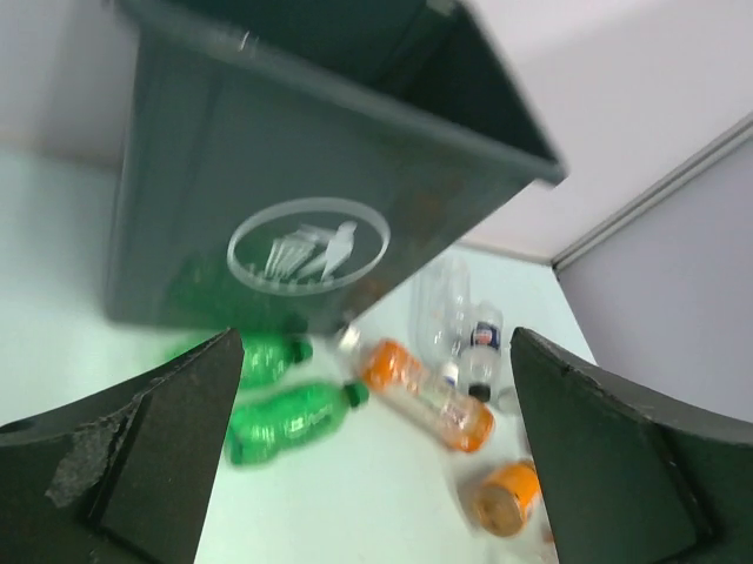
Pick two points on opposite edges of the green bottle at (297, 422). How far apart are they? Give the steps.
Real size ≈ 5.4 cm
Edge pixels: (286, 391), (305, 443)
Size in the image = sqrt((305 - 286)^2 + (443 - 391)^2) = 55 px
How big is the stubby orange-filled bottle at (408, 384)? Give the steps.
Real size ≈ 19.8 cm
Edge pixels: (353, 344), (486, 440)
Size in the image = sqrt((486 - 353)^2 + (440 - 344)^2) = 164 px
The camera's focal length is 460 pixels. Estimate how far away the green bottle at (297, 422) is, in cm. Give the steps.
Distance from the camera = focal length * real size / size in the image = 460 * 5.4 / 55 = 45.2 cm
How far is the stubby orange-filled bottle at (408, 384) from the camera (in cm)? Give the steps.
Distance from the camera = focal length * real size / size in the image = 460 * 19.8 / 164 = 55.5 cm
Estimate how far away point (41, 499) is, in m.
0.06
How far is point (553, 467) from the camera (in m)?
0.11
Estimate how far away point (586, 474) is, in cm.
9.5
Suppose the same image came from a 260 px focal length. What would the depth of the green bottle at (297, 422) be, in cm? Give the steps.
Distance from the camera = focal length * real size / size in the image = 260 * 5.4 / 55 = 25.5 cm
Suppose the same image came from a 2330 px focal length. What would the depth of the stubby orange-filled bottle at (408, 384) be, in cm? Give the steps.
Distance from the camera = focal length * real size / size in the image = 2330 * 19.8 / 164 = 281.3 cm
